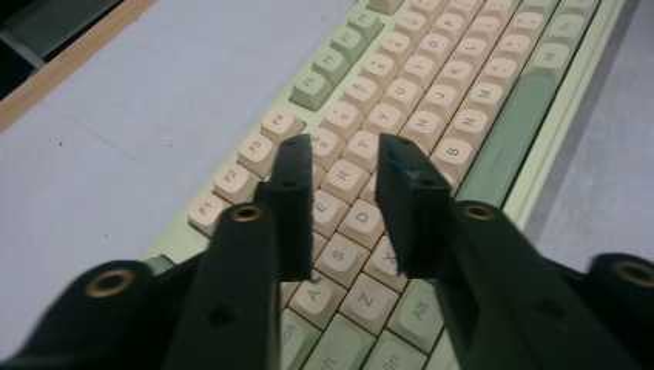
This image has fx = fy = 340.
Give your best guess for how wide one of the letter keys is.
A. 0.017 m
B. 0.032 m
A

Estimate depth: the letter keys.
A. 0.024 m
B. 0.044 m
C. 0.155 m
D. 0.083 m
C

